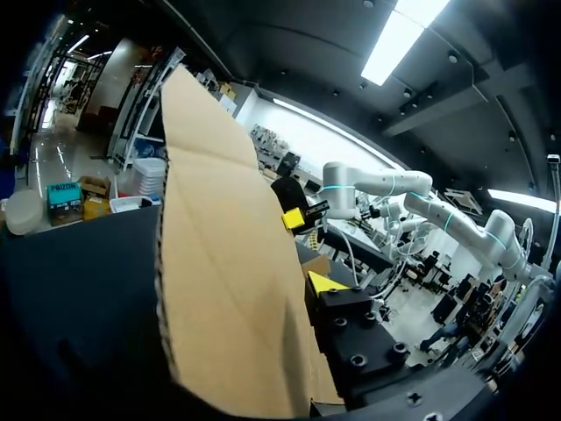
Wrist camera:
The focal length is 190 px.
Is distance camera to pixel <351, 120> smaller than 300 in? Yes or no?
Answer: yes
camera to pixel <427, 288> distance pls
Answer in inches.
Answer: 172 in
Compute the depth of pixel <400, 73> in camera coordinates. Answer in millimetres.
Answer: 1912 mm
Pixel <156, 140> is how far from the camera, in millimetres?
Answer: 2412 mm
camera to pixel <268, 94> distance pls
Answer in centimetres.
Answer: 444 cm
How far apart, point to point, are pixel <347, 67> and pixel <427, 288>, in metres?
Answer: 6.83 m
